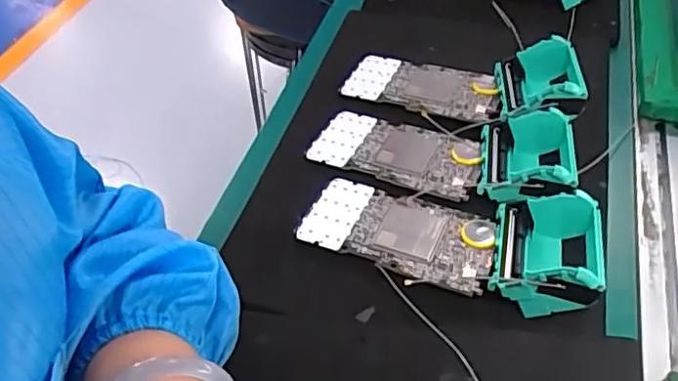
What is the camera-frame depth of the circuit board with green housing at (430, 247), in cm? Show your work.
Opposite edges: (294, 235), (603, 251)
True span parallel to the image plane ≈ 20.1 cm
Span in pixels = √((603 − 294)² + (251 − 235)²) = 309 px
Focal length ≈ 590 px
Distance = focal length × true span / span in pixels = 590 × 20.1 / 309 = 38.4 cm
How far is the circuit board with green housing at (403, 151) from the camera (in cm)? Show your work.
Opposite edges: (320, 132), (479, 176)
True span parallel to the image plane ≈ 12.1 cm
Span in pixels = √((479 − 320)² + (176 − 132)²) = 165 px
Distance = focal length × true span / span in pixels = 590 × 12.1 / 165 = 43.3 cm
